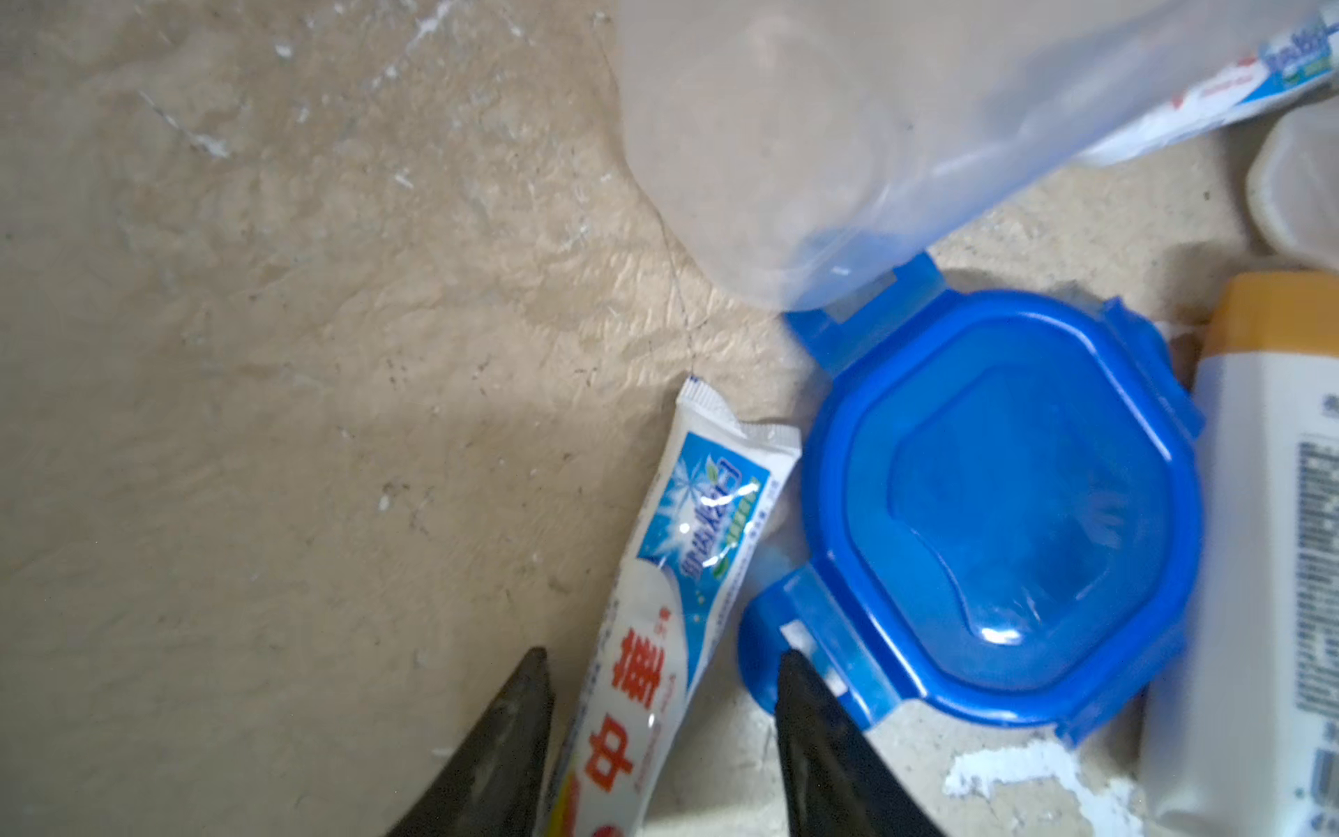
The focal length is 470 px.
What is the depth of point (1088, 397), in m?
0.104
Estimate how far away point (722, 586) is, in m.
0.094
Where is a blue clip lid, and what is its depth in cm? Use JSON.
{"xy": [1001, 486], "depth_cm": 10.5}
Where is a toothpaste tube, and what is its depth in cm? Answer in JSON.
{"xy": [727, 463], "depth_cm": 9.5}
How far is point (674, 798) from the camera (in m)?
0.102
